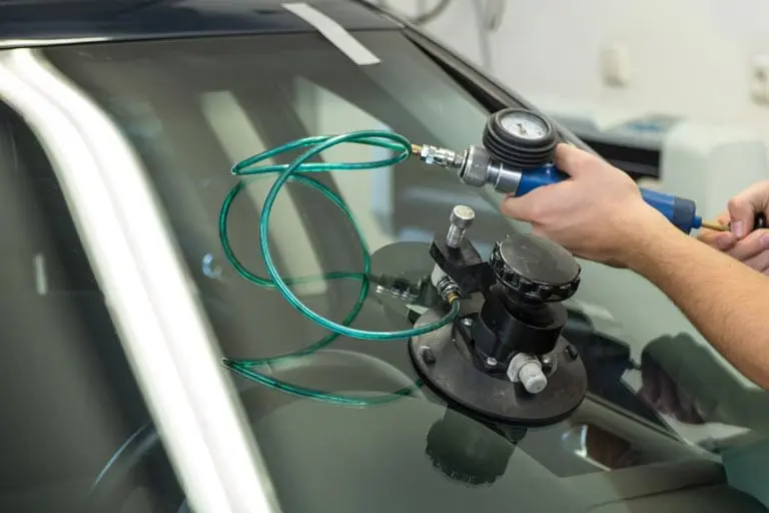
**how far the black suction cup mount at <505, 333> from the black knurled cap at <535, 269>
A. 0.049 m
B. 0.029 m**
A

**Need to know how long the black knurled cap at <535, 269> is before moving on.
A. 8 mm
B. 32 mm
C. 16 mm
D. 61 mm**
D

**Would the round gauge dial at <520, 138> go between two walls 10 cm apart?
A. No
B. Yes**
B

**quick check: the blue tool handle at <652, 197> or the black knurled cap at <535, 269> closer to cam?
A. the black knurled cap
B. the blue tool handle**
A

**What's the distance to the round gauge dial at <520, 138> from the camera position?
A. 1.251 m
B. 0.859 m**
B

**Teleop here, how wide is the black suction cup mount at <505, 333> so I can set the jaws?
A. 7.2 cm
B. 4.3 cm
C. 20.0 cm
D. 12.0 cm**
D

